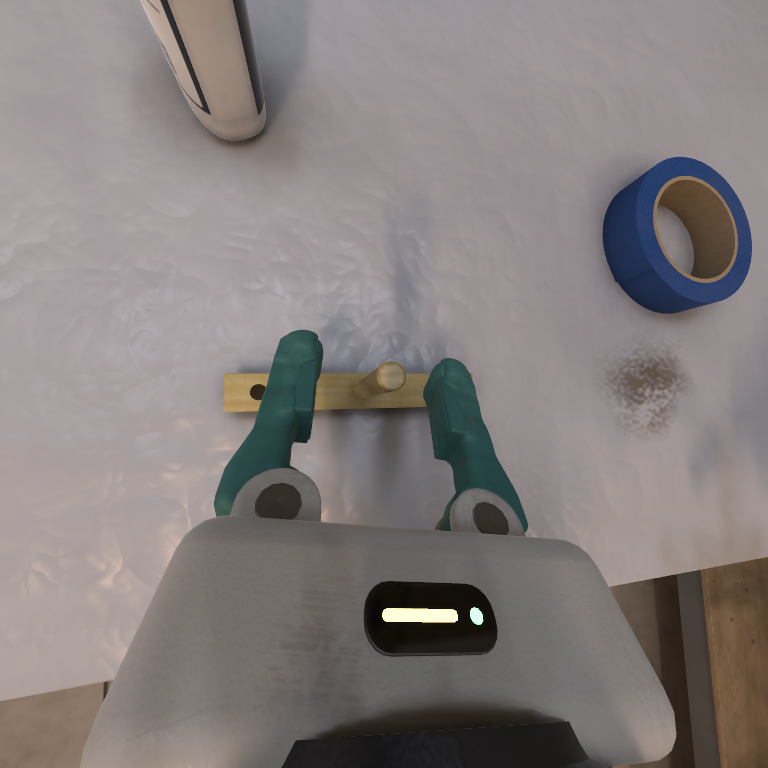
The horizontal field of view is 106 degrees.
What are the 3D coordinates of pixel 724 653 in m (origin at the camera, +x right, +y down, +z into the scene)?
(0.996, 0.789, 0.843)

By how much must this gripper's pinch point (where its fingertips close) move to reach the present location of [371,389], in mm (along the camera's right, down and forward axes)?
(-1, 9, -22)

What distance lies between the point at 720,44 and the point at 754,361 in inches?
11.98

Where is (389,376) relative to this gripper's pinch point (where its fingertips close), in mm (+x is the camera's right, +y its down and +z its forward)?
(5, 4, -38)

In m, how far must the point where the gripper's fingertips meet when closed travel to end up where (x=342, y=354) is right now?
0.059

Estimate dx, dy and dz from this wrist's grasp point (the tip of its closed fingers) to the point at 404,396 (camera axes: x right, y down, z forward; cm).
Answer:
(1.5, 1.4, 4.4)

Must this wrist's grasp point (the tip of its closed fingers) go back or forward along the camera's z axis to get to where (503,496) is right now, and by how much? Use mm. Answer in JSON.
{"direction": "back", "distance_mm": 43}

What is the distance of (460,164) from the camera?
0.671ft

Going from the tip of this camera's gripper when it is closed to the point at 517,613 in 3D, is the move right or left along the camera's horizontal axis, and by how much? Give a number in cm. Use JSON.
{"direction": "right", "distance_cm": 2.3}

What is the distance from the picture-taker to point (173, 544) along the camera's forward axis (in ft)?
0.493

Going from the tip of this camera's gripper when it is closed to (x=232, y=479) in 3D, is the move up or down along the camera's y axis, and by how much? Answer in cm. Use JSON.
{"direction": "down", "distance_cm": 2.8}

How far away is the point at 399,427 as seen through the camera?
18.0cm

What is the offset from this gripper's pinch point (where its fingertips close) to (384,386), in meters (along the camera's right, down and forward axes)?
(0.003, 0.007, -0.038)

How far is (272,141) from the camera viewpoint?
178 mm

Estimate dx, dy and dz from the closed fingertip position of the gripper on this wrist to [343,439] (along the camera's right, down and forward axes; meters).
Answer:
(-0.021, 0.040, 0.050)

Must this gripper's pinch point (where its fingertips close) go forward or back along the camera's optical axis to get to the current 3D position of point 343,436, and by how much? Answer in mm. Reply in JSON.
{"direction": "forward", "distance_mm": 50}

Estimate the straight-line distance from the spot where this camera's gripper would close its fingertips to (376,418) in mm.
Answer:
61

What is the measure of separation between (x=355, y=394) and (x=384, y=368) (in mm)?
66

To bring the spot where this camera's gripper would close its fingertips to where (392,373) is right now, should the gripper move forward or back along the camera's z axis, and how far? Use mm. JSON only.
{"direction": "back", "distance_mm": 37}
